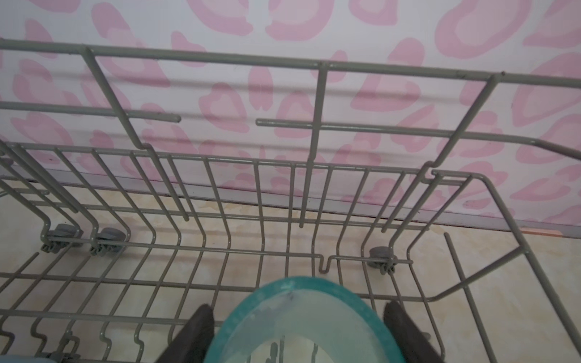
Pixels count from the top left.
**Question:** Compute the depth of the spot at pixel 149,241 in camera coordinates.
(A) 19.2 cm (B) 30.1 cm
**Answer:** (B)

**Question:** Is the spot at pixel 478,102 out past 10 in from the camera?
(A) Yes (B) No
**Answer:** (B)

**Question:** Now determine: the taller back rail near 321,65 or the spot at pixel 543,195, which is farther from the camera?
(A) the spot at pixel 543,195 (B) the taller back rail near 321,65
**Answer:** (A)

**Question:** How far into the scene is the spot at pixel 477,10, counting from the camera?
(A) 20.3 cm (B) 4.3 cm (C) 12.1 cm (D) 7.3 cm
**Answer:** (A)

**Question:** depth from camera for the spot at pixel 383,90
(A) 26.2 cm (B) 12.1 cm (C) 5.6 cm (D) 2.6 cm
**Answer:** (A)

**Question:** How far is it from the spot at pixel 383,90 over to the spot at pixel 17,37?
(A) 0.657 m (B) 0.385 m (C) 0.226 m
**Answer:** (B)

